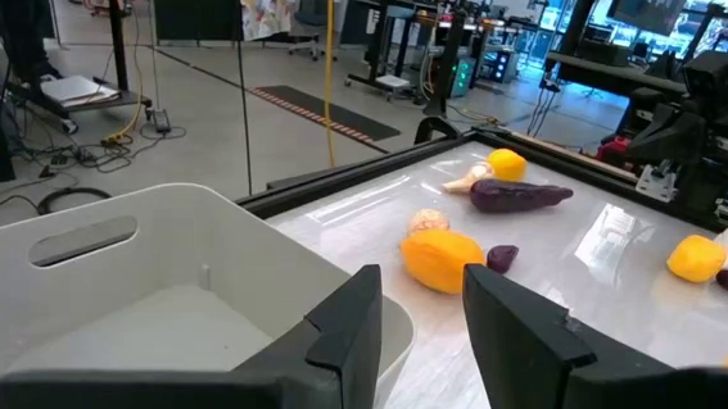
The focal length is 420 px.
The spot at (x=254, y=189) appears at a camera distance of 7.5 feet.
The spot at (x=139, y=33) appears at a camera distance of 14.9 feet.
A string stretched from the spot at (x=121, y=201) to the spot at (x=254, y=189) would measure 6.8 feet.
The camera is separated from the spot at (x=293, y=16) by 20.4 feet.
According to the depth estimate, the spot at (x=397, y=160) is 1.9 feet from the camera.
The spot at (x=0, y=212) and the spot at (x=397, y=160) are 6.4 feet apart.
